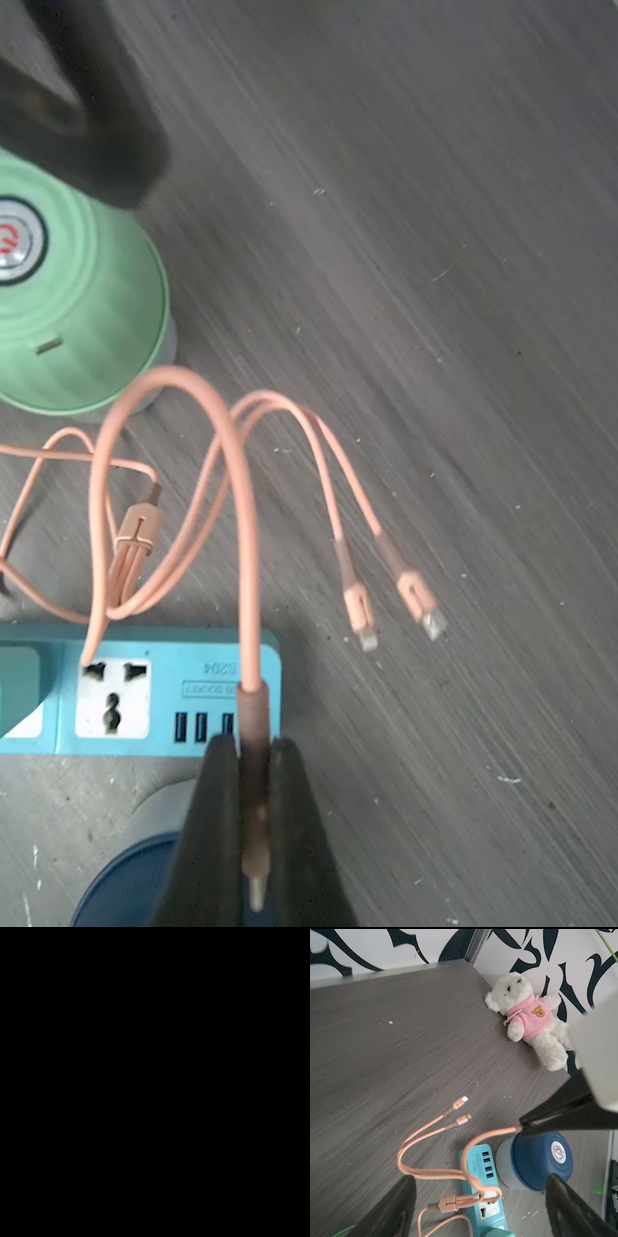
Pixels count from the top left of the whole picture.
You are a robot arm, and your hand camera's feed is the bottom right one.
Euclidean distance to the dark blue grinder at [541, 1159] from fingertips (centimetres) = 18
